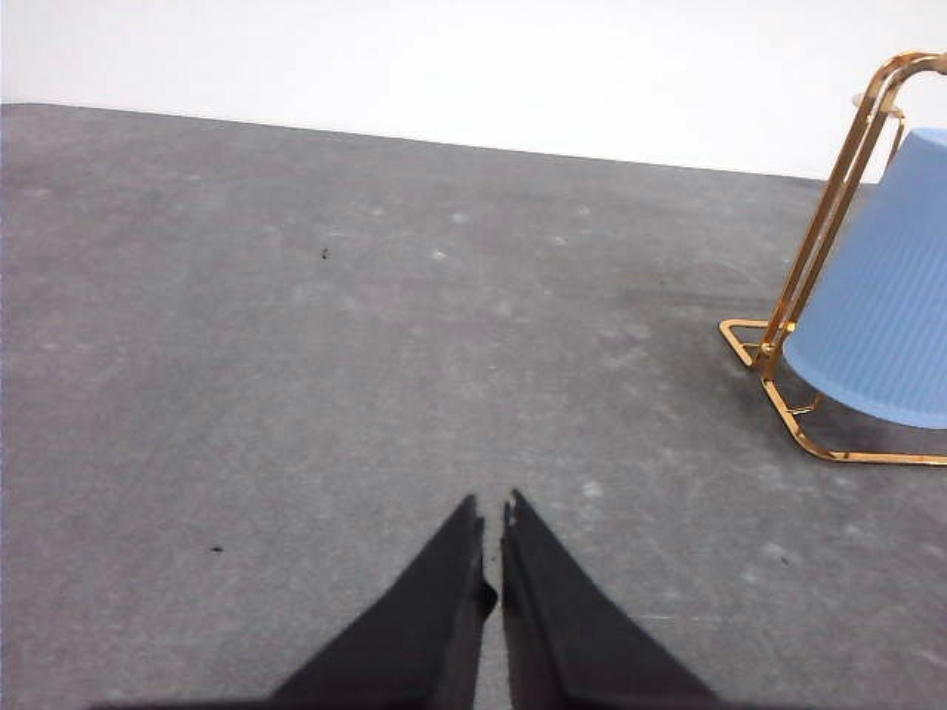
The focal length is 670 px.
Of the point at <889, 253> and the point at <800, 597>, the point at <800, 597> is lower.
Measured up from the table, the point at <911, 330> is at eighty-two millimetres.
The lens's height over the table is two hundred six millimetres.
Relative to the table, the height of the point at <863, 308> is eighty-two millimetres.
